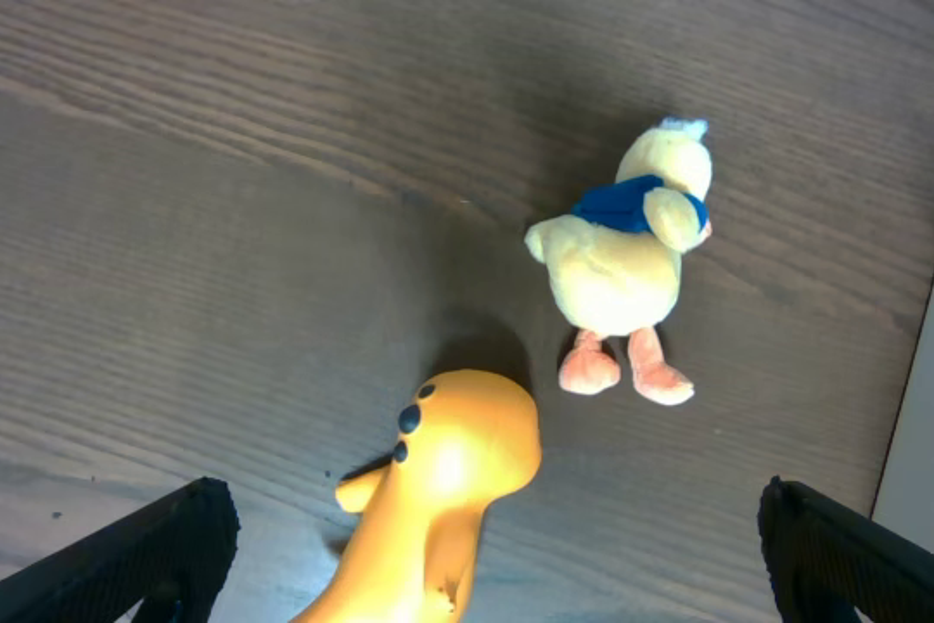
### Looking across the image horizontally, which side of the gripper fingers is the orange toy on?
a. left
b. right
a

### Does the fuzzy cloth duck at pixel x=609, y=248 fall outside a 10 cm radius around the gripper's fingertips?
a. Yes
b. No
a

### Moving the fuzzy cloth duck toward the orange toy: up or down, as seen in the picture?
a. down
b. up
a

